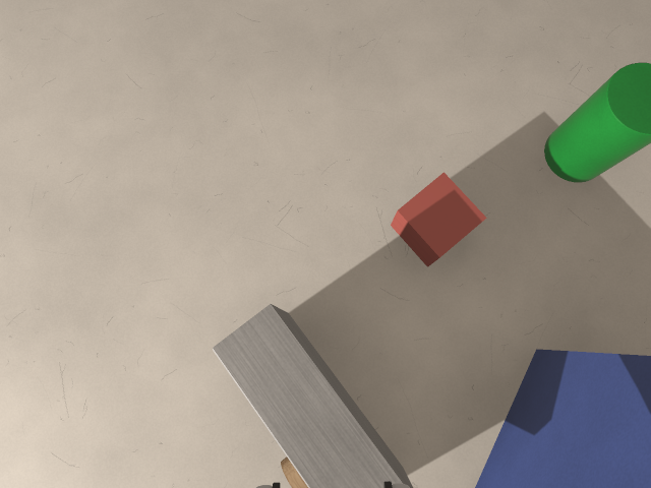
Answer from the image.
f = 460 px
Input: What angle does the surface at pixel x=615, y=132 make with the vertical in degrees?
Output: 0°
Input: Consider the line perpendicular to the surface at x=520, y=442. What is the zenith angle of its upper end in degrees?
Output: 90°
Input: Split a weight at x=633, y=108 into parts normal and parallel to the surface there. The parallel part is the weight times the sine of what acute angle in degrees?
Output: 0°
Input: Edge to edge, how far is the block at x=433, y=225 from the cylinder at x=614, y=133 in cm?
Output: 4.9 centimetres
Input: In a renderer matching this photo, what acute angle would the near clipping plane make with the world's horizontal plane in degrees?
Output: 11°
